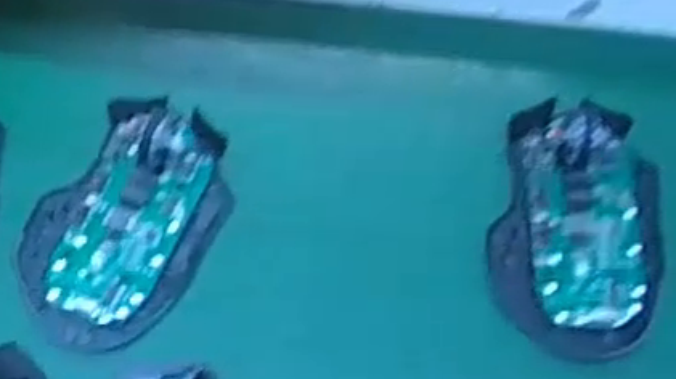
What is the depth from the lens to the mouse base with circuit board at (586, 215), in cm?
47.5
